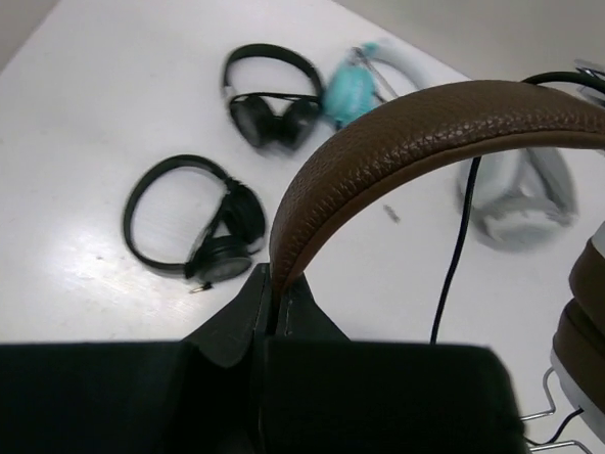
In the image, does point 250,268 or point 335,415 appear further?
point 250,268

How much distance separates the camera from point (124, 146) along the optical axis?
1.664 feet

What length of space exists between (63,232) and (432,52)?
63.3 cm

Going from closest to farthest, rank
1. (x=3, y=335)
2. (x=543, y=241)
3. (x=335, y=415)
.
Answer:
(x=335, y=415) → (x=3, y=335) → (x=543, y=241)

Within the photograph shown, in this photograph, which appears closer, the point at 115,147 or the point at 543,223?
the point at 115,147

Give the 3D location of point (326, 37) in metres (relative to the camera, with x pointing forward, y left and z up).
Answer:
(0.645, -0.038, 0.304)

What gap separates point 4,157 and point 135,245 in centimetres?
18.2

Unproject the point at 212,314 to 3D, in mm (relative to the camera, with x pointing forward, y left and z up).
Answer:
(486, 110, -106)

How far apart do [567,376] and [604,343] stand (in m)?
0.03

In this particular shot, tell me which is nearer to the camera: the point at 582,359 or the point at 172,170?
the point at 582,359

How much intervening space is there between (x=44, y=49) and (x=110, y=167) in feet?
0.59

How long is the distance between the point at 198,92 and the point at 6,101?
0.759 feet

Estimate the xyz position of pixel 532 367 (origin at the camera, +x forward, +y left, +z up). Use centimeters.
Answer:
(59.2, -34.2, -20.8)

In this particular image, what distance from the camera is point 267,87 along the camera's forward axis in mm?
587

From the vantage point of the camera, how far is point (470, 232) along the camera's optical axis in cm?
62.5

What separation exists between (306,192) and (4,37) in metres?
0.57

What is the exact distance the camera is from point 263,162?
55.7 centimetres

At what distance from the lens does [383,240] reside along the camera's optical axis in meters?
0.58

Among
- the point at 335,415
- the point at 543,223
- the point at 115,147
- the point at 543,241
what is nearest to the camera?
the point at 335,415

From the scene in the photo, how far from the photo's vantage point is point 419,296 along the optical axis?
0.57 metres

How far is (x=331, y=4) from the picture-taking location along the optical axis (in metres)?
0.67

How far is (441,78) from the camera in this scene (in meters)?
0.69

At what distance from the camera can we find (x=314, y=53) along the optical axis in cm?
63.0
